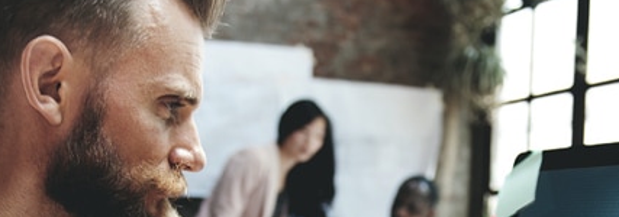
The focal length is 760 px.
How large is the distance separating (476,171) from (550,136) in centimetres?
79

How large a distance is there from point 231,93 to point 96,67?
3.46 meters

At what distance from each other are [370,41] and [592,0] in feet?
4.58

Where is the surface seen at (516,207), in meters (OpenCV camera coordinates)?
(0.23, 0.11, 0.81)

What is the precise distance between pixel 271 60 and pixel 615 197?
12.4ft

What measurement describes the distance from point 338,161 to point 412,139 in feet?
1.71

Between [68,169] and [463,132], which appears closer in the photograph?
[68,169]

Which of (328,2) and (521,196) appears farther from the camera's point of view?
(328,2)

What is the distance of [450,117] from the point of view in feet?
15.5

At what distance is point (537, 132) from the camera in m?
4.25

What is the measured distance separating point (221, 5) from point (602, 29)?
316 cm

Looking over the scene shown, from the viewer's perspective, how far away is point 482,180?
15.7 feet

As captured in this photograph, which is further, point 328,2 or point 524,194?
point 328,2

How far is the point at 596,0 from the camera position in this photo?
3.77 meters

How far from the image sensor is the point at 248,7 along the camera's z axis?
175 inches

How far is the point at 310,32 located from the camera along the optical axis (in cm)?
455

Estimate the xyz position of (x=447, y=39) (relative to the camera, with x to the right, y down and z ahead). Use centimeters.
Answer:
(89, -44, 482)

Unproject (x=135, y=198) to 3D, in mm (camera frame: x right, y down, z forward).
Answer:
(-199, 106, 910)

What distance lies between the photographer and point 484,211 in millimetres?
4735

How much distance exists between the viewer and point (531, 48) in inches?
171

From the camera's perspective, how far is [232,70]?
433 cm
